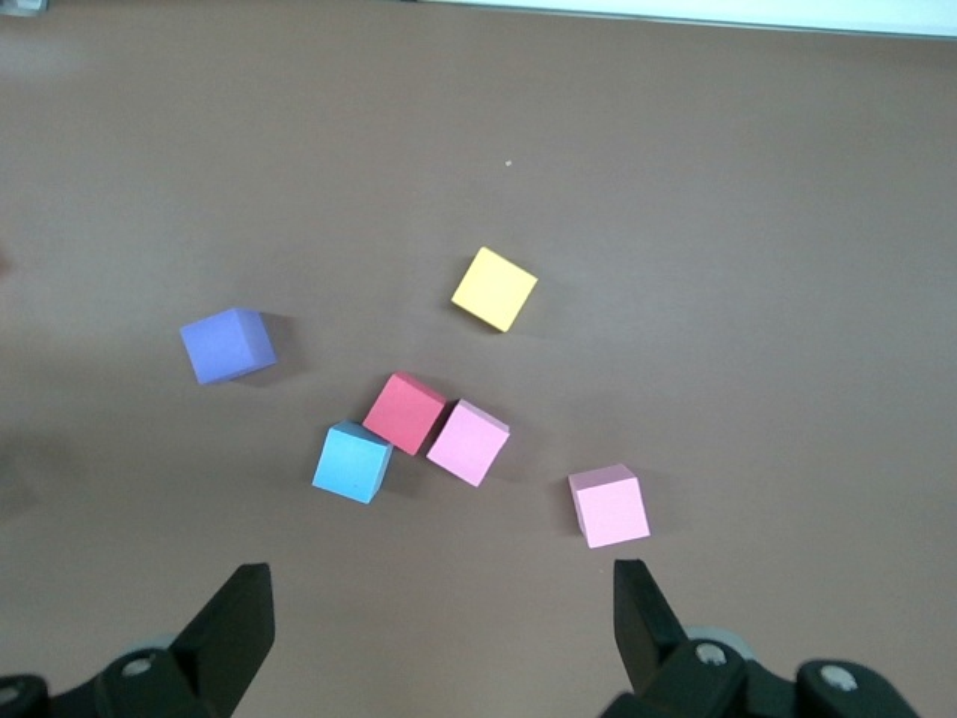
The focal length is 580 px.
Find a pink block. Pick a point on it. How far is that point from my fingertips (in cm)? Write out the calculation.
Where the fingertips would meet: pixel (444, 572), depth ≈ 16.4 cm
Pink block: pixel (609, 507), depth ≈ 56.7 cm
Ahead = object depth - fingertip depth = 56.7 - 16.4 = 40.3 cm
Right of the fingertips ≈ 13.5 cm
Down from the fingertips ≈ 8.4 cm
Total distance = √(ahead² + right² + down²) = √(40.3² + 13.5² + 8.4²) = 43.3 cm
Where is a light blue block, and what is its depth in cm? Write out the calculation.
Location: (353, 459)
Opposite edges: (341, 494), (364, 429)
Size in the image = √((364 - 341)² + (494 - 429)²) = 69 px
True size ≈ 6.8 cm
Distance from the camera = focal length · true size / size in the image = 580 · 6.8 / 69 = 57.2 cm
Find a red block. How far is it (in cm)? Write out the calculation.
Location: (404, 415)
Opposite edges: (388, 440), (422, 384)
Size in the image = √((422 - 388)² + (440 - 384)²) = 66 px
True size ≈ 6.5 cm
Distance from the camera = focal length · true size / size in the image = 580 · 6.5 / 66 = 57.1 cm
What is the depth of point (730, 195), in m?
0.61
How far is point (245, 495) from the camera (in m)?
0.63
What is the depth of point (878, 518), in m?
0.62
